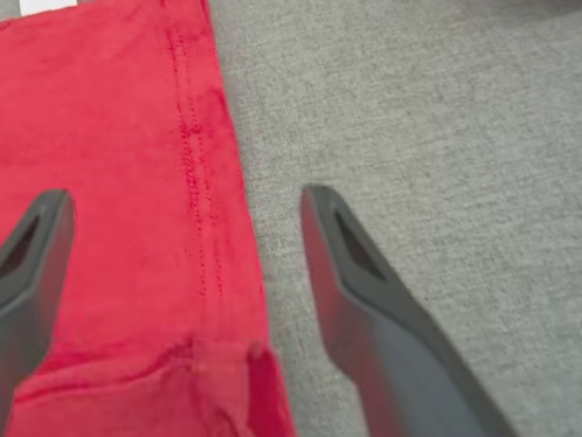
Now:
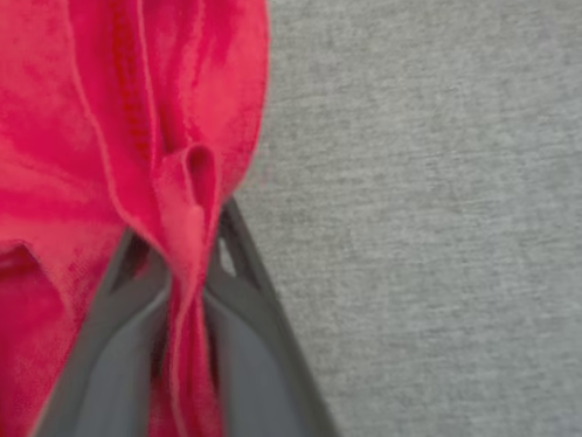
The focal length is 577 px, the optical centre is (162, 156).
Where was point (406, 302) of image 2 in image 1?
[561, 298]
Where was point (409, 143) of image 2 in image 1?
[530, 168]
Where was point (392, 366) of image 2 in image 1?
[563, 354]
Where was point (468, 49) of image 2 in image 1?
[560, 88]
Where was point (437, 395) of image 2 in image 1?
out of view
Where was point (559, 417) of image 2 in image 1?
out of view
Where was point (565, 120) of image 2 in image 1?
out of view
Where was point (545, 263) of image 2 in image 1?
out of view
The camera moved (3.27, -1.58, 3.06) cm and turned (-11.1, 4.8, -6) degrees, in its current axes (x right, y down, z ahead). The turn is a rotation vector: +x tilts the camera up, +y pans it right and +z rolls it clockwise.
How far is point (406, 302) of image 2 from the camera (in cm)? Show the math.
Same point in image 1: (561, 298)
Lens distortion: too large to triangulate
Depth by eye ≈ 12.9 cm
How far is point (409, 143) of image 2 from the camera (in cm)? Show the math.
Same point in image 1: (530, 168)
Lens distortion: small
Without the rotation = (530, 168) rotated by (11.1, -4.8, 6) degrees = (471, 92)
Parallax in x = 471 - 409 = 62 px
Pixels from centre = 471 - 162 = 309 px
Depth = (focal length · move right - pixels from centre · move ahead) / parallax = (577 · 3.27 - 309 · 3.06) / 62 = (1886.79 - 945.54) / 62 = 941.25 / 62 = 15.2 cm
